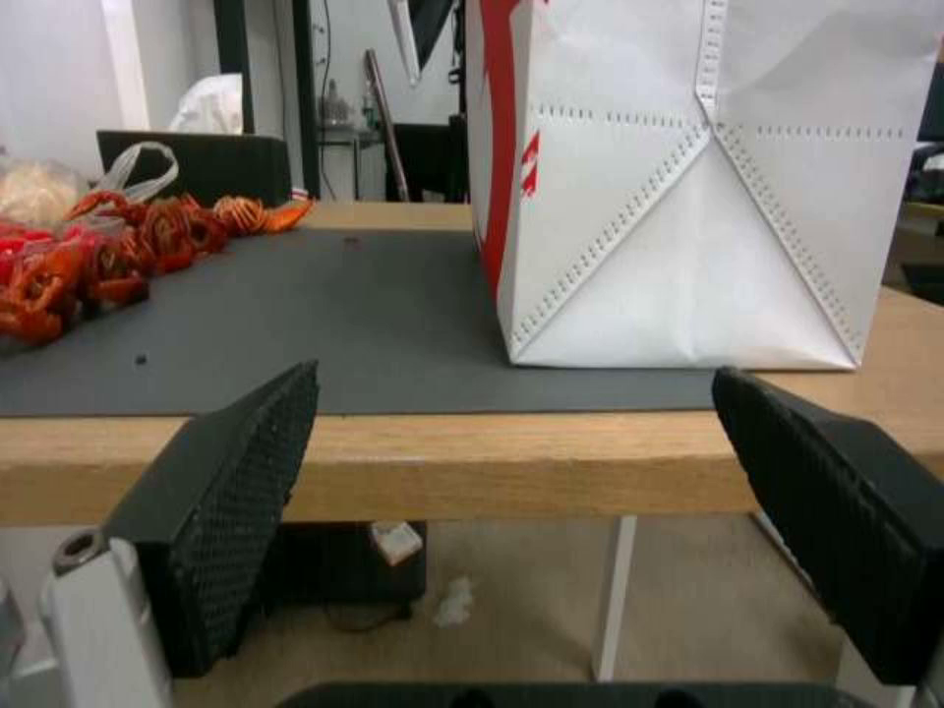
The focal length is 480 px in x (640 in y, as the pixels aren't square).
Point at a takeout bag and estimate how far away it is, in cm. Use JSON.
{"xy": [689, 198], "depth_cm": 23.2}
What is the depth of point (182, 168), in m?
0.678
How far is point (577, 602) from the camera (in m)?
1.264
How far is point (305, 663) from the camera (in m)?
1.043
